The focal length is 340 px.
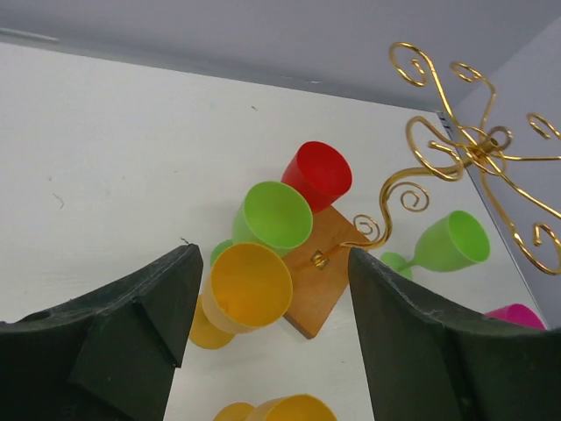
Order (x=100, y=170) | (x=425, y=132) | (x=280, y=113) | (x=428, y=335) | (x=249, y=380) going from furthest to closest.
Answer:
1. (x=425, y=132)
2. (x=280, y=113)
3. (x=100, y=170)
4. (x=249, y=380)
5. (x=428, y=335)

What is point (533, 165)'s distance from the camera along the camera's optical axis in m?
0.825

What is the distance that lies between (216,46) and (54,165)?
14.79 inches

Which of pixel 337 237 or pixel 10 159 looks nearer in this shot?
pixel 10 159

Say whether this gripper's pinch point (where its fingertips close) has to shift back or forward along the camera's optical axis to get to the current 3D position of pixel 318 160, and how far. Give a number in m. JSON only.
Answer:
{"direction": "forward", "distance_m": 0.328}

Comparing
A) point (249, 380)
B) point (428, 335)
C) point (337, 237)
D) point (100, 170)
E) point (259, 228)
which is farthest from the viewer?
point (337, 237)

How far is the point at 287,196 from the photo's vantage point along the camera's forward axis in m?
0.408

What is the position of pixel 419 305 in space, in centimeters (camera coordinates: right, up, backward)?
(3.3, -2.2, -8.3)

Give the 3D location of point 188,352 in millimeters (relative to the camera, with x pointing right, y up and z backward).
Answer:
(-121, -175, -432)

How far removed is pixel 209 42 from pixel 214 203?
334mm

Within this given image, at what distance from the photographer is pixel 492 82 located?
0.907m

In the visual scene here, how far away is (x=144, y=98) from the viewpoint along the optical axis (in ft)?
1.908

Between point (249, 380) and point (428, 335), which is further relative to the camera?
point (249, 380)

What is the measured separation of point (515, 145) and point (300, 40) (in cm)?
60.4

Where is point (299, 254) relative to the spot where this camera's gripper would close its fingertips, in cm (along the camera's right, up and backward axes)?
(2.8, -4.8, -39.1)

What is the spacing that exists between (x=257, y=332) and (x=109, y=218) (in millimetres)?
257

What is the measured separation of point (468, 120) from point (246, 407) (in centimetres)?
94.0

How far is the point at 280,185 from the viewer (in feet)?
1.317

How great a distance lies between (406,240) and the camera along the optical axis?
0.679 m

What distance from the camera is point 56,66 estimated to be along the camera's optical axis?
21.45 inches

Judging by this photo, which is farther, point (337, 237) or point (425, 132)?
point (425, 132)

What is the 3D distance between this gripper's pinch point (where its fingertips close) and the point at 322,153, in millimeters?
340

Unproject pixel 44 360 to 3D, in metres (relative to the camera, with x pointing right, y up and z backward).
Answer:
(-0.039, -0.024, -0.055)

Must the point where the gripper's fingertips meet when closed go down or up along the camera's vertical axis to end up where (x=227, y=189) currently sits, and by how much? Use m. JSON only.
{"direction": "up", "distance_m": 0.057}

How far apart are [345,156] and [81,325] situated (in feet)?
2.266

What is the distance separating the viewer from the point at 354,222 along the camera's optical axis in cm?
63.5

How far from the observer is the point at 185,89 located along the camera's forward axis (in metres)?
0.629
